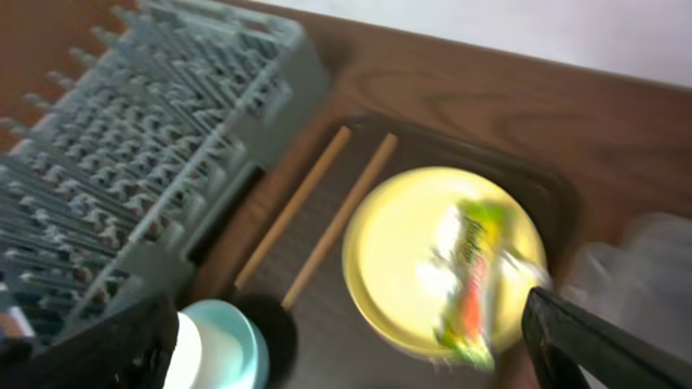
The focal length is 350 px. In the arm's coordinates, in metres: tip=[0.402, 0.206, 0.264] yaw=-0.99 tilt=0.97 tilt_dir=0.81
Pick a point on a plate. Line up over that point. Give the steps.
Plate: pixel (390, 241)
Going straight down, the gripper lands at: (433, 366)
Gap right in the image ≈ -0.030 m
Gap up in the image ≈ 0.122 m
Image right, in the arm's axes = (cos(yaw), sin(yaw)) = (cos(-0.99), sin(-0.99)) = (0.549, -0.836)
Image up, in the arm's axes = (-sin(yaw), cos(yaw)) = (0.836, 0.549)
Move = gap right × image right + gap up × image up = -0.030 × (0.549, -0.836) + 0.122 × (0.836, 0.549) = (0.086, 0.092) m
Goal = tip + move = (0.402, 0.206) + (0.086, 0.092) = (0.488, 0.298) m
Distance to move = √(0.086² + 0.092²) = 0.126 m
Lined up before moving (within 0.02 m)? 0.126 ≥ 0.02, so no
